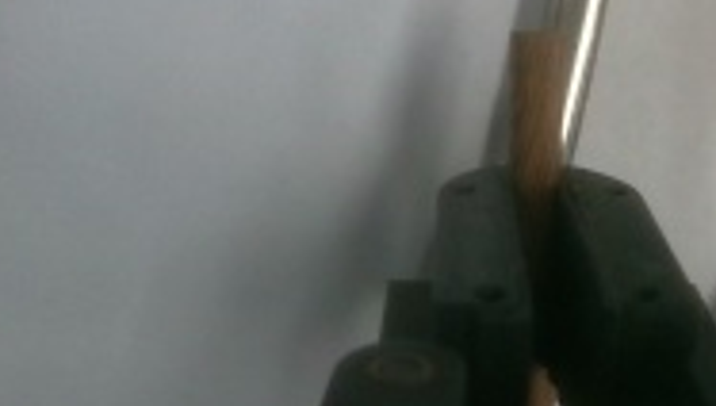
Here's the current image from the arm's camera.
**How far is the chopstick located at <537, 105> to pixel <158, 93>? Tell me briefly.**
About 0.045m apart.

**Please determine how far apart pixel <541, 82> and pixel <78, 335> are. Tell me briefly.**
Estimated: 0.062m.

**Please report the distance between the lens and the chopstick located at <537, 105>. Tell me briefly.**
Depth: 0.092m.

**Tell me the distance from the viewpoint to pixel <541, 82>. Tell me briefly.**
0.091m or so.

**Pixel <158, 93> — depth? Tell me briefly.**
About 0.102m.

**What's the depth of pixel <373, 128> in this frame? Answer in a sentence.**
I'd estimate 0.111m.

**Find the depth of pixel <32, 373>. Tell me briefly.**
Roughly 0.103m.

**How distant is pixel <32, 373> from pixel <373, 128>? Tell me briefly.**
Around 0.051m, point to point.

